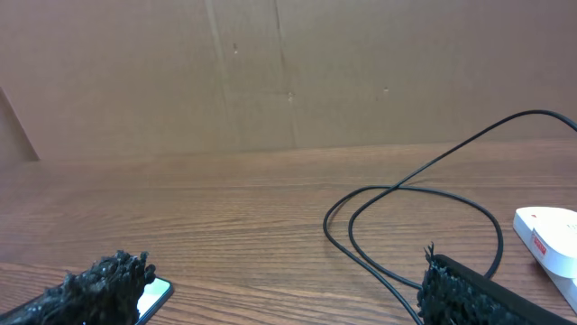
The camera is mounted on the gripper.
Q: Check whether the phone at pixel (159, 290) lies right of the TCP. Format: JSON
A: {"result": false}
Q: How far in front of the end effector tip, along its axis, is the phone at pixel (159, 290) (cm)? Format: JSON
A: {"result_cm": 16.9}
